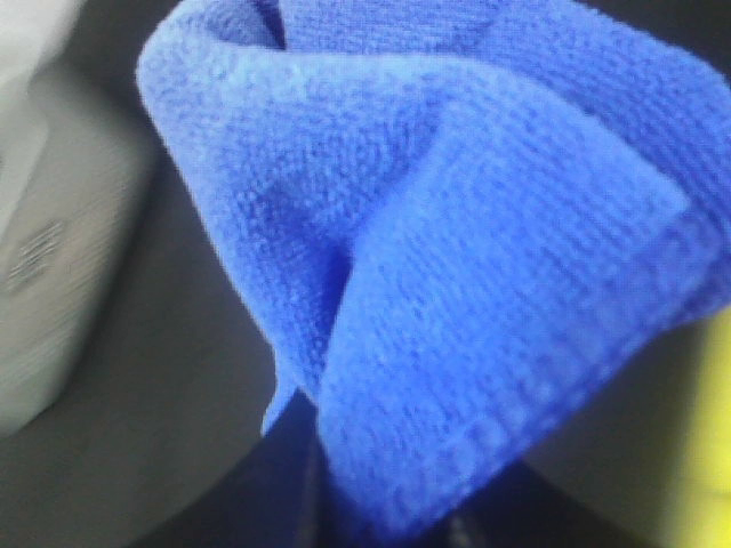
> What's the depth of the point at <144, 247> in this frame?
[A] 117.7cm [B] 64.4cm
B
> Quick one: depth of the point at <3, 25>?
[A] 53.1cm [B] 32.9cm [C] 20.3cm
A
> Let me know whether the point at <727, 40> is farther from the camera than 99cm.
[A] No [B] Yes
A
> The point at <144, 247> from the point at <83, 372>, distance?
[A] 14.8cm [B] 41.9cm [C] 24.9cm
A
> Looking at this photo, what's the depth of the point at <135, 424>?
[A] 40.0cm [B] 57.6cm [C] 27.8cm [D] 19.4cm
B
> What depth does the camera see the point at <213, 373> at?
[A] 55.9cm [B] 30.6cm
A
> The point at <83, 372>: how much farther than the point at <216, 430>?
[A] 33.8cm [B] 21.2cm [C] 8.3cm [D] 13.3cm
C
